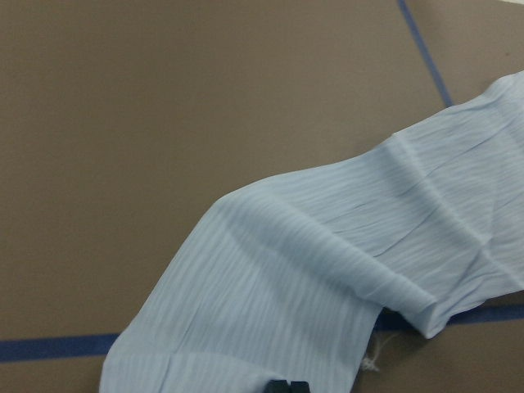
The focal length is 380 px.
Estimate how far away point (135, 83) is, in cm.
28.6
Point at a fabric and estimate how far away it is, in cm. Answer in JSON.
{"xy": [275, 290], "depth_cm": 22.2}
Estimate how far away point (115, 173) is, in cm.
24.3
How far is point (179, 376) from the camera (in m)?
0.188
